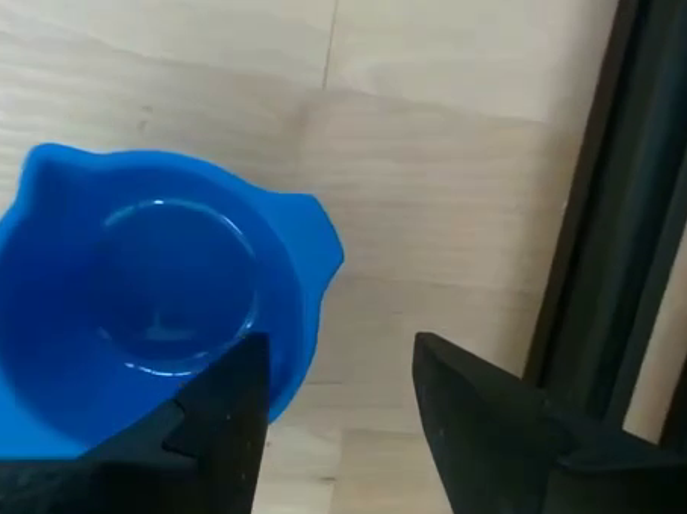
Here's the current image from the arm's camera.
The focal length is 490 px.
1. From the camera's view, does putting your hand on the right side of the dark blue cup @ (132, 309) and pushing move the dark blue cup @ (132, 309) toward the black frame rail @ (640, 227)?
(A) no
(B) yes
A
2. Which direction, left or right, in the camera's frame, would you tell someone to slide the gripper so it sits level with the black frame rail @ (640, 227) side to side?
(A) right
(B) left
A
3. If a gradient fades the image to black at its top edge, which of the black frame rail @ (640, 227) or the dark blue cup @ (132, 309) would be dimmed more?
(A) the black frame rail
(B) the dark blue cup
A
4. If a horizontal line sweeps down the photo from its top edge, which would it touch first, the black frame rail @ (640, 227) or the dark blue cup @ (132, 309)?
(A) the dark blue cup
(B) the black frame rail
B
